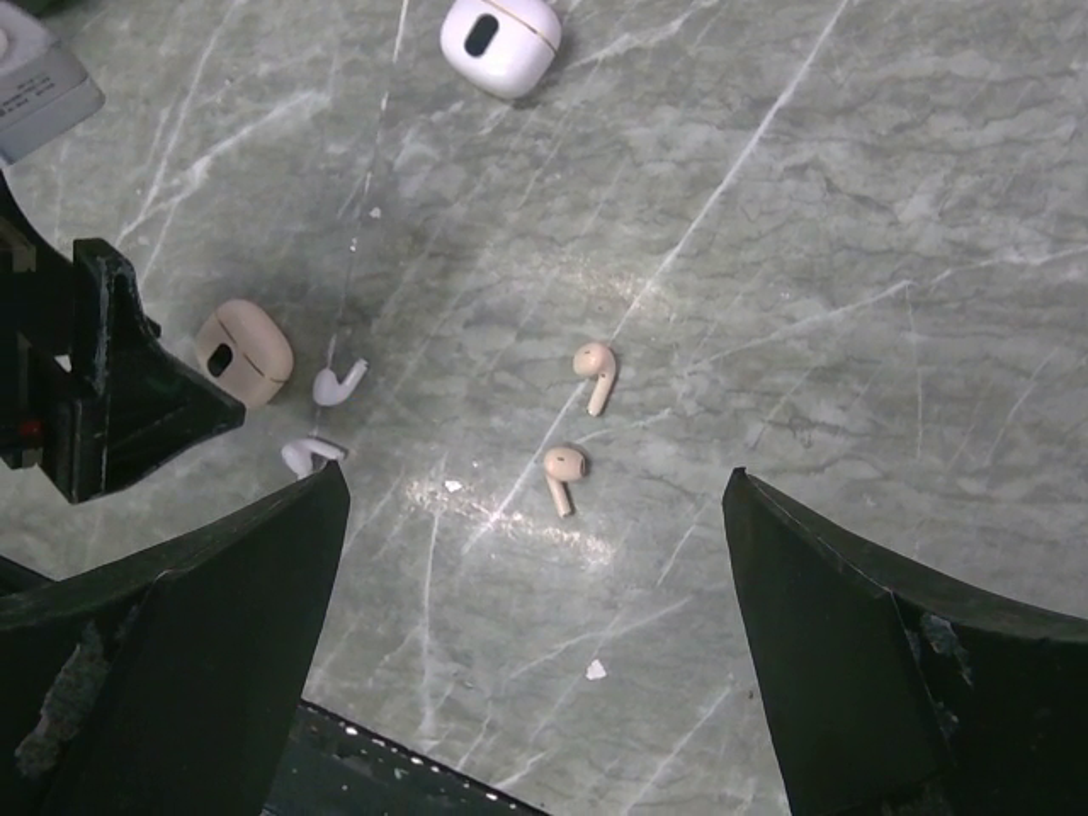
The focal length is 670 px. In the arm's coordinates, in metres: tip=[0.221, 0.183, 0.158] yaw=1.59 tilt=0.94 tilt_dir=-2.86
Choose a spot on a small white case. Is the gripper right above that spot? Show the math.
Small white case: pixel (500, 43)
Going straight down, the gripper lands at: (667, 454)
Offset right in the image ≈ -0.067 m
Offset up in the image ≈ 0.179 m
Image right, in the arm's axes = (cos(yaw), sin(yaw)) = (cos(1.59), sin(1.59)) = (-0.019, 1.000)
Image up, in the arm's axes = (-sin(yaw), cos(yaw)) = (-1.000, -0.019)
Move = offset right × image right + offset up × image up = -0.067 × (-0.019, 1.000) + 0.179 × (-1.000, -0.019) = (-0.178, -0.070) m
Target = tip + move = (0.221, 0.183) + (-0.178, -0.070) = (0.043, 0.113) m
Length of the move = √((-0.178)² + (-0.070)²) = 0.191 m
Lined up (within 0.02 m)? 0.191 ≥ 0.02, so no
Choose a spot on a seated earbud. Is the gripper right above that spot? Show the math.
Seated earbud: pixel (330, 391)
Going straight down, the gripper lands at: (667, 454)
Offset right in the image ≈ -0.166 m
Offset up in the image ≈ 0.029 m
Image right, in the arm's axes = (cos(yaw), sin(yaw)) = (cos(1.59), sin(1.59)) = (-0.019, 1.000)
Image up, in the arm's axes = (-sin(yaw), cos(yaw)) = (-1.000, -0.019)
Move = offset right × image right + offset up × image up = -0.166 × (-0.019, 1.000) + 0.029 × (-1.000, -0.019) = (-0.026, -0.167) m
Target = tip + move = (0.221, 0.183) + (-0.026, -0.167) = (0.195, 0.016) m
Length of the move = √((-0.026)² + (-0.167)²) = 0.169 m
Lined up (within 0.02 m)? 0.169 ≥ 0.02, so no
